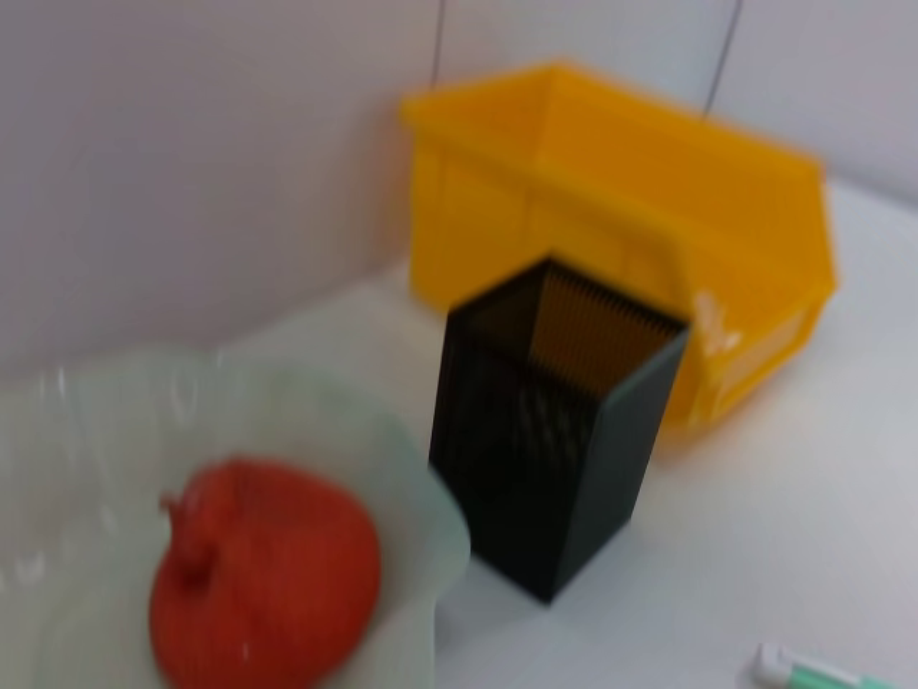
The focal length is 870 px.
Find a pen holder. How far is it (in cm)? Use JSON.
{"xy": [542, 409], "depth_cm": 31.8}
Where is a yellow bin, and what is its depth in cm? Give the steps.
Pixel: (693, 214)
Opposite edges: (415, 168), (816, 322)
Span in the image = sqrt((816 - 415)**2 + (322 - 168)**2) = 430 px
Real span ~ 24.0 cm
Depth = focal length * real span / span in the image = 870 * 24.0 / 430 = 48.6 cm
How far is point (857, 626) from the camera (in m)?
0.372
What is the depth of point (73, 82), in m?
0.366
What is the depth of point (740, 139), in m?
0.488
